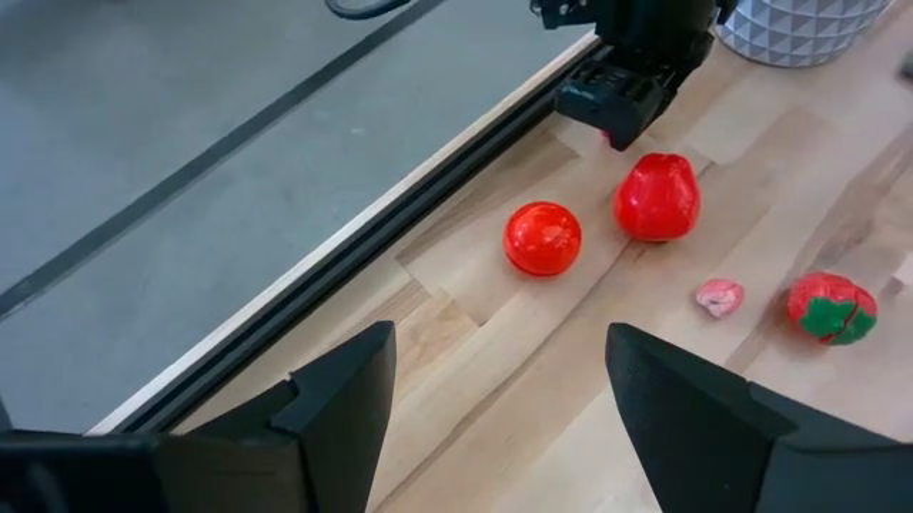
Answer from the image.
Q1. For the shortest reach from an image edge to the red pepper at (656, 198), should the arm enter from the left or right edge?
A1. Right

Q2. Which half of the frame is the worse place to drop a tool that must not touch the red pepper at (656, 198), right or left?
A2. Right

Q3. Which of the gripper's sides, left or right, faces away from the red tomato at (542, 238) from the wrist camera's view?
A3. Left

